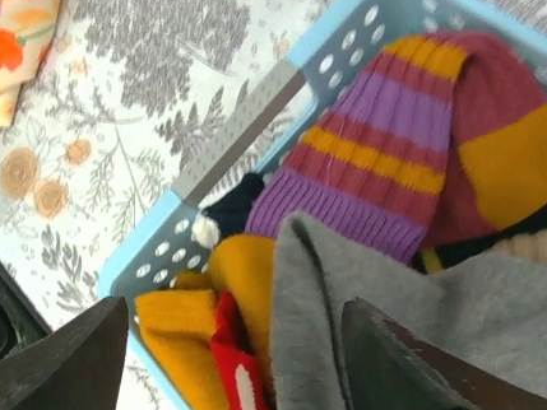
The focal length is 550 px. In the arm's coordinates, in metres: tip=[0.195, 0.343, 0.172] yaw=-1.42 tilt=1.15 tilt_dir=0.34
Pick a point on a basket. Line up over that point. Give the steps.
Basket: pixel (399, 1)
Where the gripper would land: (355, 341)
Gap right in the picture ≈ 0.042 m
Gap up in the picture ≈ 0.147 m
Picture right, in the arm's axes = (cos(yaw), sin(yaw)) = (cos(-1.42), sin(-1.42)) = (0.150, -0.989)
Picture up, in the arm's axes = (-sin(yaw), cos(yaw)) = (0.989, 0.150)
Move = gap right × picture right + gap up × picture up = 0.042 × (0.150, -0.989) + 0.147 × (0.989, 0.150) = (0.152, -0.019) m
Target = tip + move = (0.195, 0.343) + (0.152, -0.019) = (0.347, 0.324) m
Length of the move = √(0.152² + (-0.019)²) = 0.153 m
Lined up before the move (within 0.02 m)? 0.153 ≥ 0.02, so no
